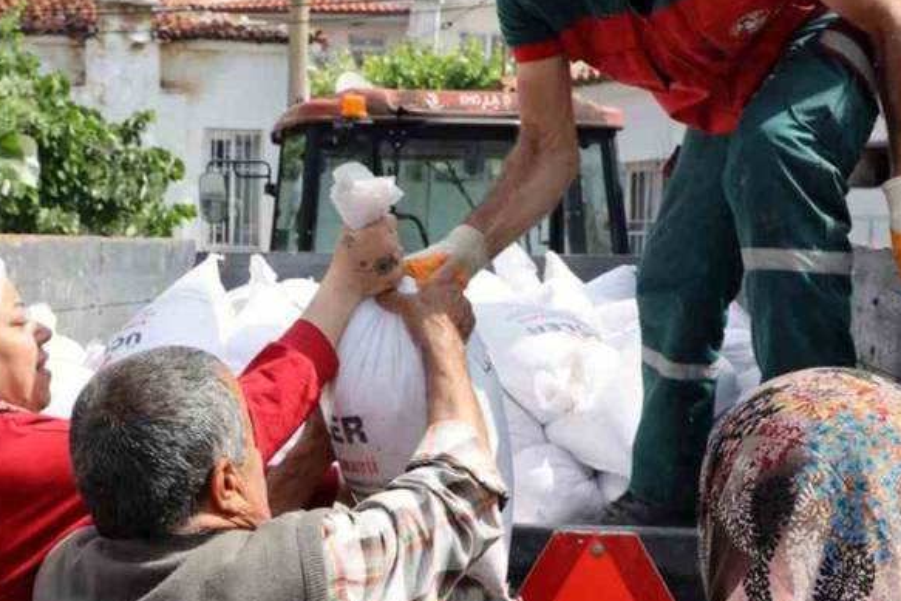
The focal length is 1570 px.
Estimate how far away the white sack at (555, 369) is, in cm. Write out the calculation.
Edge pixels: (486, 352), (616, 352)
Physical size ≈ 24.0 cm
Size in the image = 616 - 486 = 130 px
Distance = focal length × physical size / size in the image = 1570 × 24.0 / 130 = 289.8 cm
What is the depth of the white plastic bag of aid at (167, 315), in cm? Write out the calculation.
Edge pixels: (107, 342), (224, 342)
Physical size ≈ 22.4 cm
Size in the image = 224 - 107 = 117 px
Distance = focal length × physical size / size in the image = 1570 × 22.4 / 117 = 300.6 cm
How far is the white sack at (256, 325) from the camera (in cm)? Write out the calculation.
Edge pixels: (223, 352), (291, 290)
Physical size ≈ 17.4 cm
Size in the image = √((291 - 223)² + (352 - 290)²) = 92 px
Distance = focal length × physical size / size in the image = 1570 × 17.4 / 92 = 296.9 cm
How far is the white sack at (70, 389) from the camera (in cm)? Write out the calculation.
Edge pixels: (64, 361), (64, 419)
Physical size ≈ 10.3 cm
Size in the image = 419 - 361 = 58 px
Distance = focal length × physical size / size in the image = 1570 × 10.3 / 58 = 278.8 cm
